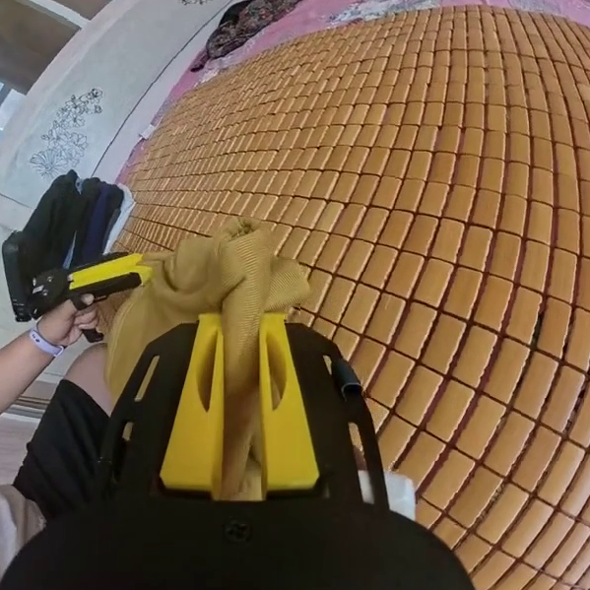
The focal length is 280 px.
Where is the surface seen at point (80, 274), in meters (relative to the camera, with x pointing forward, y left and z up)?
(0.257, 0.247, 0.028)

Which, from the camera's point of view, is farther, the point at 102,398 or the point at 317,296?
the point at 102,398

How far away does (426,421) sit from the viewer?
15.4cm

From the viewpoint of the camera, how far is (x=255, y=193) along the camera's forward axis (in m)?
0.326

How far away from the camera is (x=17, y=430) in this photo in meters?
0.745

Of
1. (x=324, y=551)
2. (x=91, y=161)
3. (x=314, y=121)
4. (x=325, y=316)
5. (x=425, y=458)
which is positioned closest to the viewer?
(x=324, y=551)

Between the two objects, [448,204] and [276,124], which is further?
[276,124]

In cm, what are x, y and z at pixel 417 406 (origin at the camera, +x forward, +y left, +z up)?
(16.1, -8.0, -6.8)

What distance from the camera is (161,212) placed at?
1.505 ft

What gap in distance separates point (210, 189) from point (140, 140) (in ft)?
2.468

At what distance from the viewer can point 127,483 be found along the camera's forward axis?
4.6cm

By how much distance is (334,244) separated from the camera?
0.781ft

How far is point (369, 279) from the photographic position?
0.210m

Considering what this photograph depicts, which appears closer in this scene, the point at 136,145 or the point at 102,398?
the point at 102,398

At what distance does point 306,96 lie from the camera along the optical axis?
350 mm

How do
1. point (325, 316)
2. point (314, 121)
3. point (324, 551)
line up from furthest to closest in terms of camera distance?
point (314, 121)
point (325, 316)
point (324, 551)

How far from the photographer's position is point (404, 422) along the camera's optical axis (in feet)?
0.528

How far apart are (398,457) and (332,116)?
35.1 cm

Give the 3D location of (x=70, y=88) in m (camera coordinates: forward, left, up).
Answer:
(0.595, 0.736, 0.764)

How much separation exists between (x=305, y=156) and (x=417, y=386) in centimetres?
26.3

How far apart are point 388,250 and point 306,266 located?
0.073 meters

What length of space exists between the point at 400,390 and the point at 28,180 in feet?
3.774

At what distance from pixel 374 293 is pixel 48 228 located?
644 mm
